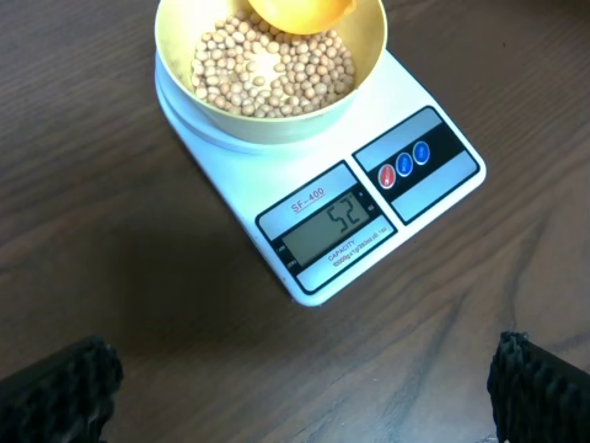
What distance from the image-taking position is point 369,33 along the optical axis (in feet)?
0.736

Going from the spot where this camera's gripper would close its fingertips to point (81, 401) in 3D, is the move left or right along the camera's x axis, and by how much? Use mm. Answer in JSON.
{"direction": "left", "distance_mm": 47}

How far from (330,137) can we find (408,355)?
0.139m

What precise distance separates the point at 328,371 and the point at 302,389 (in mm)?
18

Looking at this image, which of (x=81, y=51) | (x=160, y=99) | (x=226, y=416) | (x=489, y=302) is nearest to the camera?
(x=226, y=416)

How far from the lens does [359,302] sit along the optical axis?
239 millimetres

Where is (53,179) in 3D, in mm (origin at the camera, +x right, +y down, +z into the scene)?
(-157, -28, 264)

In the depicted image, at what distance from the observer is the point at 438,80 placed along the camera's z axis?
0.971ft

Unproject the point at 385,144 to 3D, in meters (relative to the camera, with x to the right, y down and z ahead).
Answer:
(0.058, -0.049, 0.253)

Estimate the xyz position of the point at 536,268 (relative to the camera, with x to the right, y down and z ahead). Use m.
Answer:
(0.153, 0.030, 0.247)

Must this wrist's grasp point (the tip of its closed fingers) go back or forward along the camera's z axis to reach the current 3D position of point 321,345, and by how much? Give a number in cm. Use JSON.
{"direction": "forward", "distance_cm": 13.5}

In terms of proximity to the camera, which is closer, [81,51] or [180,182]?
[180,182]

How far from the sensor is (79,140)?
27.4 cm

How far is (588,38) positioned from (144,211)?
14.43 inches

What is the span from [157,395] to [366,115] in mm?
208

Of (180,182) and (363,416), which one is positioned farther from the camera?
(180,182)

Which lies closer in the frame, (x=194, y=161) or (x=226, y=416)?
(x=226, y=416)

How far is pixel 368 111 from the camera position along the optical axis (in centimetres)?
25.8

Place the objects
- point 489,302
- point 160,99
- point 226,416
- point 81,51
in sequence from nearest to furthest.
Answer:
point 226,416 < point 489,302 < point 160,99 < point 81,51

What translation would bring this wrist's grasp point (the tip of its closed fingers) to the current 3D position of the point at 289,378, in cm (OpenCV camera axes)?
(-0.5, 5.4, 12.9)

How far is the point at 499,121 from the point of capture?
0.934 ft

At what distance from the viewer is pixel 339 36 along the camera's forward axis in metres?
0.246

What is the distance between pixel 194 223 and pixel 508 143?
22.4cm

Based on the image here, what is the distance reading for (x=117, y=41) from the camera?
303mm

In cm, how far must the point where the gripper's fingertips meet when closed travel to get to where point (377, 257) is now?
14.7

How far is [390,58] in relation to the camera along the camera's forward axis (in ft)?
0.895

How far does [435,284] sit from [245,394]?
0.424 ft
